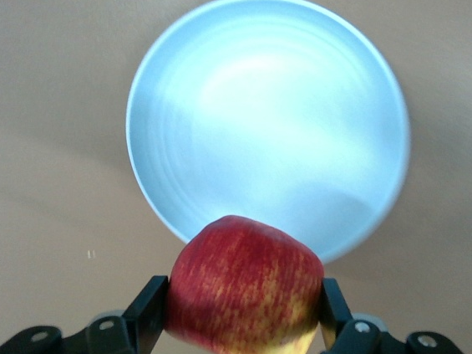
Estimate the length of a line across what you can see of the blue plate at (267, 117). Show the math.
Physical size ≈ 19.8 cm
Opposite edges: (127, 103), (409, 144)
Size in pixels = √((409 - 127)² + (144 - 103)²) = 285 px
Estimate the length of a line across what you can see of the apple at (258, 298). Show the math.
Physical size ≈ 6.4 cm
Opposite edges: (176, 262), (316, 324)
Size in pixels = √((316 - 176)² + (324 - 262)²) = 153 px
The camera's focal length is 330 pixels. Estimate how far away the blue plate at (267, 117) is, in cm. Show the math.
Distance from the camera = focal length × physical size / size in pixels = 330 × 19.8 / 285 = 22.9 cm
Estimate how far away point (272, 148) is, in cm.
24.7
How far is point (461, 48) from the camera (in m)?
0.21
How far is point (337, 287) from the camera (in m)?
0.14
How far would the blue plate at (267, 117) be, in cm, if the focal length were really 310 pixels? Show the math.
Distance from the camera = focal length × physical size / size in pixels = 310 × 19.8 / 285 = 21.5 cm
